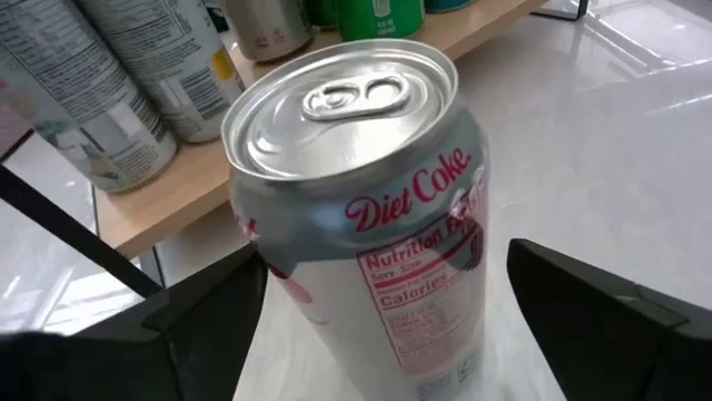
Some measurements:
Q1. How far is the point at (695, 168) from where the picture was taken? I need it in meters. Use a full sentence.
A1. In this image, the depth of the point at (695, 168) is roughly 0.195 m.

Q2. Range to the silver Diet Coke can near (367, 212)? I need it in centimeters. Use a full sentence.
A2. Along the camera's viewing axis, the silver Diet Coke can near (367, 212) is 7.9 cm out.

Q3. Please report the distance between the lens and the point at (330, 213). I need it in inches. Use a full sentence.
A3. Relative to the camera, the point at (330, 213) sits at a depth of 3.1 in.

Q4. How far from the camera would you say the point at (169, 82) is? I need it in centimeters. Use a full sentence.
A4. The point at (169, 82) appears at a camera distance of 20.6 cm.

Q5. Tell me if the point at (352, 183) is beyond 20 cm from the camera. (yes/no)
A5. no

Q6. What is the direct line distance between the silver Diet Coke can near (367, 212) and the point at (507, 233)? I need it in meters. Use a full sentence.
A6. The segment joining the silver Diet Coke can near (367, 212) and the point at (507, 233) has a length of 0.143 m.

